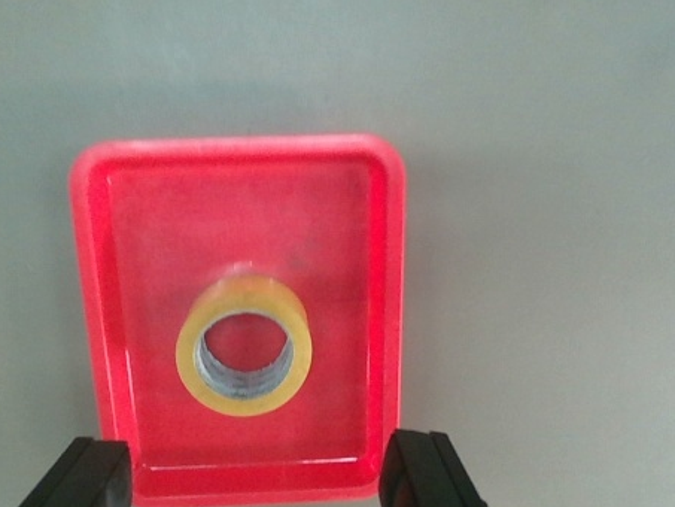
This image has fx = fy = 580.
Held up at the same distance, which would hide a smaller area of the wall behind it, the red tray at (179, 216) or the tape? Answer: the tape
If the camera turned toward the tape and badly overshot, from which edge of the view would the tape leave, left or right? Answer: right
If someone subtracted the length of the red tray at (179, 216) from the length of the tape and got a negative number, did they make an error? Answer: no
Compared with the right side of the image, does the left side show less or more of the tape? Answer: more
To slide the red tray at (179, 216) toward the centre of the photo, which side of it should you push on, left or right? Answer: left
